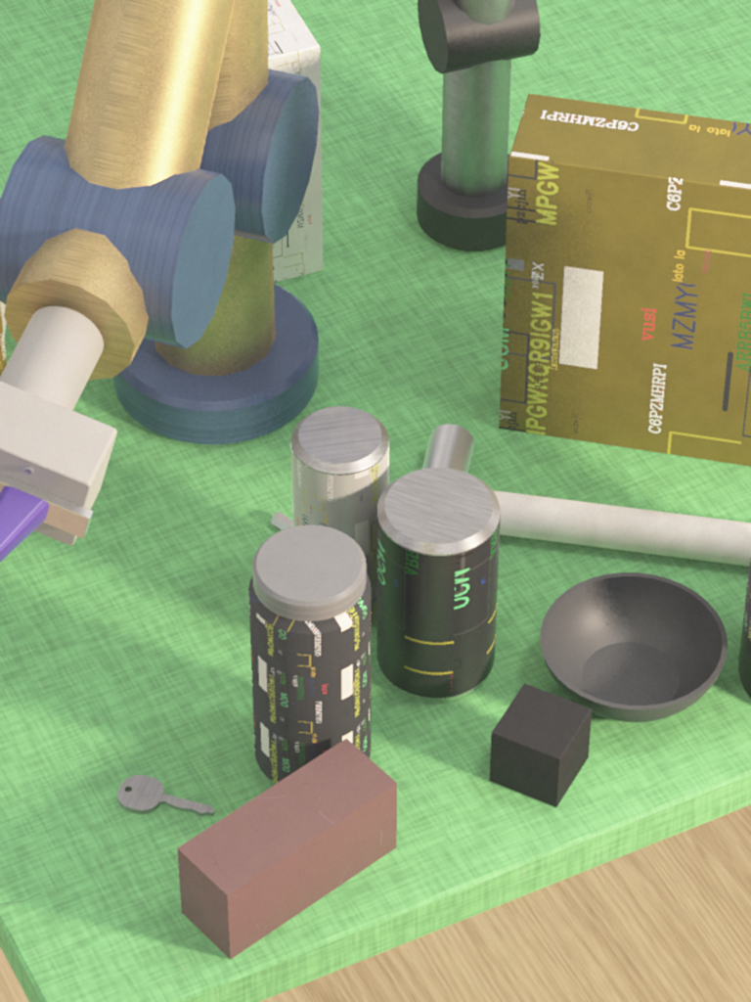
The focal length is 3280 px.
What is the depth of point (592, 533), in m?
1.884
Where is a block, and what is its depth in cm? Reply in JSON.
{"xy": [540, 745], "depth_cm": 174.0}
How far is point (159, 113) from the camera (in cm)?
173.5
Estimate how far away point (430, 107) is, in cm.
219.5
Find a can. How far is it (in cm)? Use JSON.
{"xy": [437, 582], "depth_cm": 174.7}
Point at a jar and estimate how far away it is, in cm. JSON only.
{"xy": [309, 647], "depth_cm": 168.0}
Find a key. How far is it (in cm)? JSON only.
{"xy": [154, 797], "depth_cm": 176.2}
